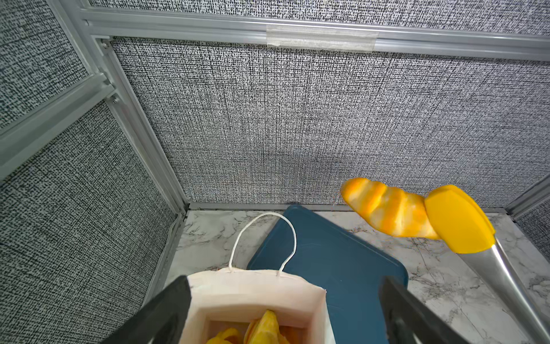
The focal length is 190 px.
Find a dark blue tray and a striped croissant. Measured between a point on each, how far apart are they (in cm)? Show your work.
Dark blue tray: at (337, 261), depth ≈ 52.9 cm
Striped croissant: at (392, 209), depth ≈ 22.5 cm
Offset across the image ≈ 18.7 cm
Depth offset = 52.9 - 22.5 = 30.4 cm
Total distance = sqrt(offset across the image^2 + depth offset^2) = sqrt(18.7^2 + 30.4^2) = 35.7 cm
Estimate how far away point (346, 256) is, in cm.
53.9
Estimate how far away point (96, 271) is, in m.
0.37
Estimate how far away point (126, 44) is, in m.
0.36
